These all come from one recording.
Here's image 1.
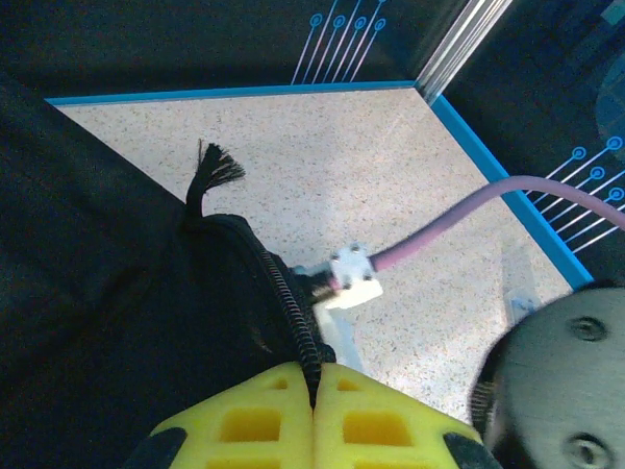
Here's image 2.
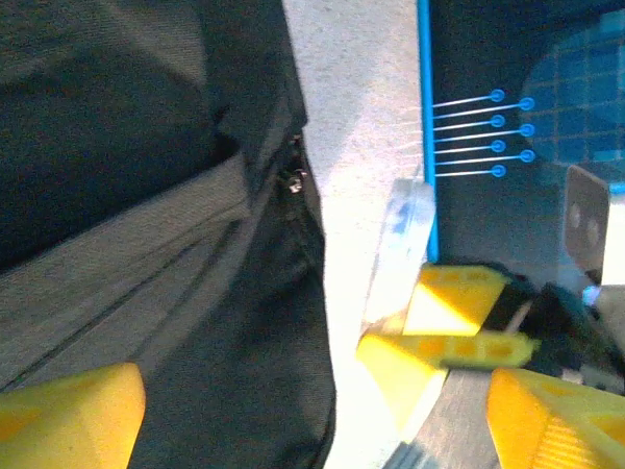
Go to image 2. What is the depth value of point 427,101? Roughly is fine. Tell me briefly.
0.65 meters, roughly.

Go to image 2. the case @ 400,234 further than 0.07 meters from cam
Yes.

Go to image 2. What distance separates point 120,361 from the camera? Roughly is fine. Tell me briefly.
I'd say 0.17 meters.

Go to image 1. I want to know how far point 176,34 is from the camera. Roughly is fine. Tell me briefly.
0.43 meters from the camera.

